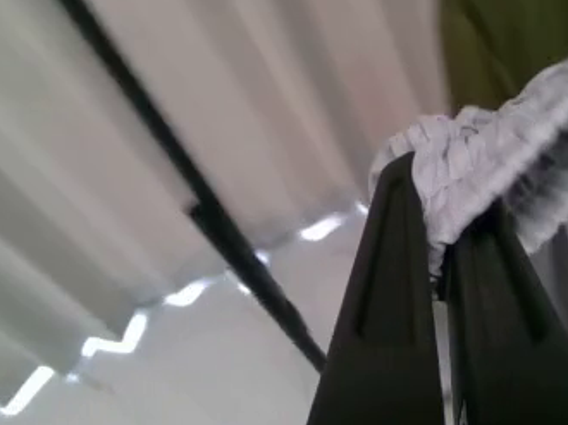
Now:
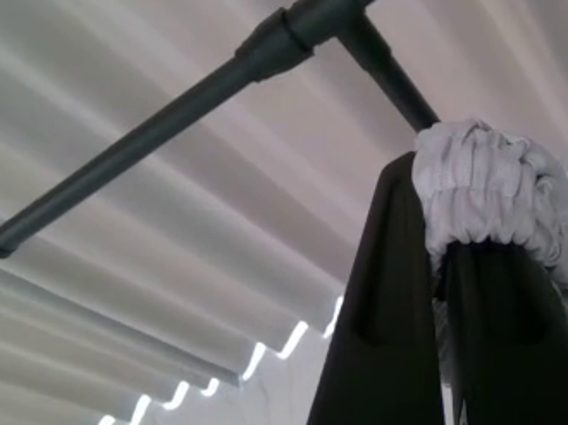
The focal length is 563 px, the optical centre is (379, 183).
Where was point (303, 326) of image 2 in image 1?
[42, 377]
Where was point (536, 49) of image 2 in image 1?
[299, 86]
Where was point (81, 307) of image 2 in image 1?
out of view
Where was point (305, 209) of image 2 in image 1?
[52, 227]
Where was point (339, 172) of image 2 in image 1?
[95, 188]
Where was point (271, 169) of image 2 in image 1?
[14, 174]
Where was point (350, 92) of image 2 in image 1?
[110, 98]
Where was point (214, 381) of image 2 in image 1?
out of view
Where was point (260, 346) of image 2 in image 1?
out of view
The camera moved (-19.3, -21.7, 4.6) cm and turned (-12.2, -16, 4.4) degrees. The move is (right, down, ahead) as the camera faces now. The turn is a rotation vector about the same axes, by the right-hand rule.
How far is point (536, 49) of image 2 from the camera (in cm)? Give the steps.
Same point in image 1: (299, 86)
Lens distortion: small
Without the rotation = (299, 86) rotated by (12.2, 16, -4.4) degrees = (445, -44)
Disparity in y = -44 - 49 = -93 px
Pixels from centre = -44 - 183 = -227 px
Depth = (focal length * move down - pixels from centre * move ahead) / disparity = (563 * (-21.7) - (-227) * 4.6) / (-93) = (-12217.1 - (-1044.2)) / (-93) = -11172.9 / (-93) = 120.1 cm
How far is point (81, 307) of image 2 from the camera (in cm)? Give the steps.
Same point in image 1: out of view, so can't triangulate
Estimated depth ~ 149.6 cm
